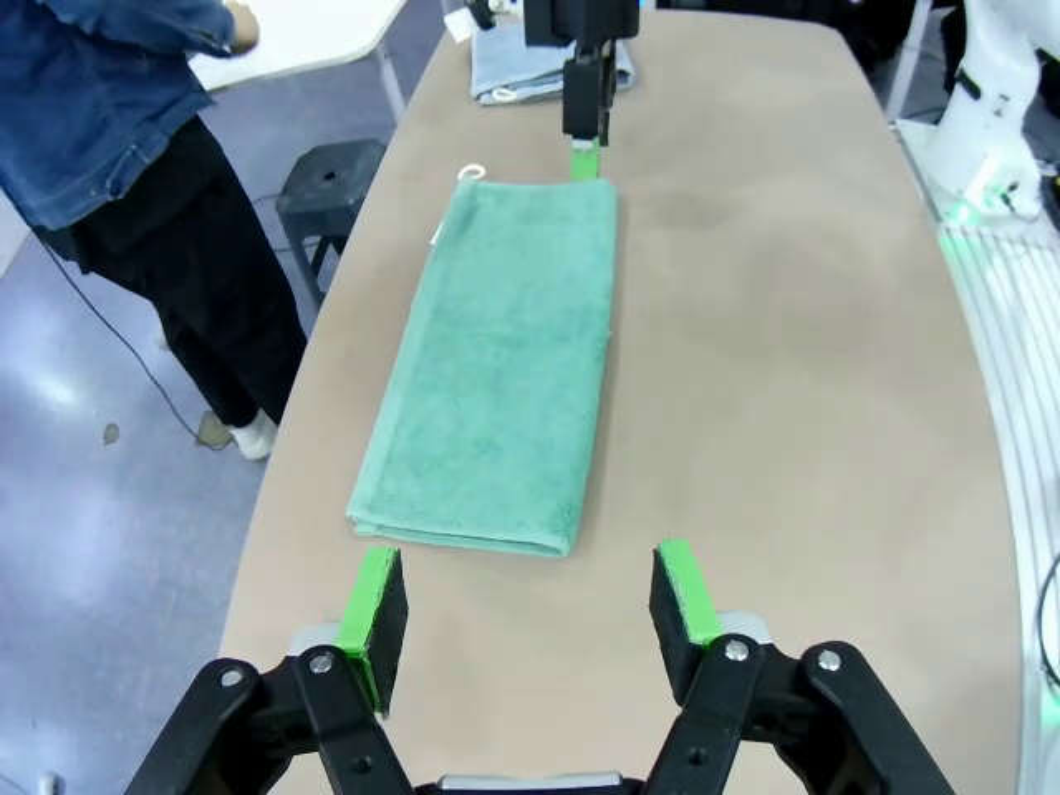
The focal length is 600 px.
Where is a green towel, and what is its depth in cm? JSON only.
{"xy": [481, 448], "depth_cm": 43.8}
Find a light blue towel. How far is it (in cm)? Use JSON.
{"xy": [517, 67], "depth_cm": 66.7}
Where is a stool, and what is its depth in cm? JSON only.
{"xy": [328, 181], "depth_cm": 136.1}
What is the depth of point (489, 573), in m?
0.397
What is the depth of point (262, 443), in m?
1.467
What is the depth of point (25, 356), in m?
1.858
